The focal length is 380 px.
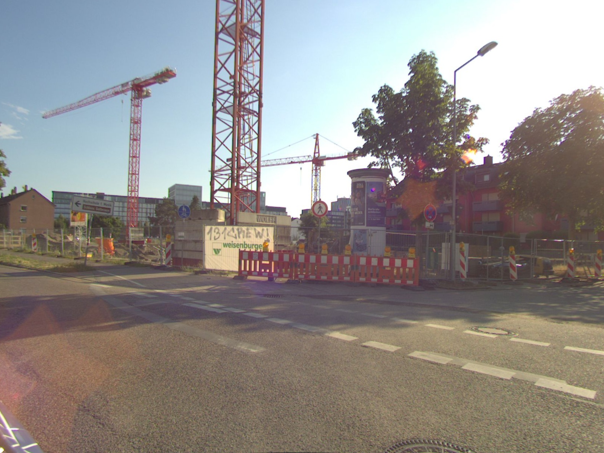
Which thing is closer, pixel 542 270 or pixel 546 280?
pixel 546 280

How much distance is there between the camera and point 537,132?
2103cm

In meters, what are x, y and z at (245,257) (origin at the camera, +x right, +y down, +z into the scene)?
(-2.12, 1.12, 13.98)

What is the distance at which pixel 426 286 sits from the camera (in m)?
13.0

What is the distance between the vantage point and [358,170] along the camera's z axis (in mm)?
14146

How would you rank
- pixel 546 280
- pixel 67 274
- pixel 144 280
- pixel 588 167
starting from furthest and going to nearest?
pixel 588 167
pixel 546 280
pixel 67 274
pixel 144 280

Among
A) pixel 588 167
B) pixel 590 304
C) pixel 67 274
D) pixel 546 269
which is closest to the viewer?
pixel 590 304

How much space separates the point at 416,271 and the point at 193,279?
876 centimetres

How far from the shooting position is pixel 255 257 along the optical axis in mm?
13882

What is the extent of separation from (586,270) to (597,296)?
38.3 ft

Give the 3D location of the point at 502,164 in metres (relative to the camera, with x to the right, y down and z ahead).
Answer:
(11.30, -3.42, 21.34)

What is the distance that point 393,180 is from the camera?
1651 cm

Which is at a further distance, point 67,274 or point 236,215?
point 236,215

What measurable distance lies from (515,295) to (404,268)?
471 centimetres

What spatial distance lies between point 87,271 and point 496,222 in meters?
49.9

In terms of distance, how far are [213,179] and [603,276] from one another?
21635 mm

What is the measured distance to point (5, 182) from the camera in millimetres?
40465

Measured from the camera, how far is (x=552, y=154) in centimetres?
2099

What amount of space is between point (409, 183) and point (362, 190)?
210cm

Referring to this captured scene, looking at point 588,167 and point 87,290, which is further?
point 588,167

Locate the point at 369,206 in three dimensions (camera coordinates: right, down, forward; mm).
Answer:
(2496, -717, 14009)

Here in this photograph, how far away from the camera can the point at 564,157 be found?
20239mm

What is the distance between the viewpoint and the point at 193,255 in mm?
19550
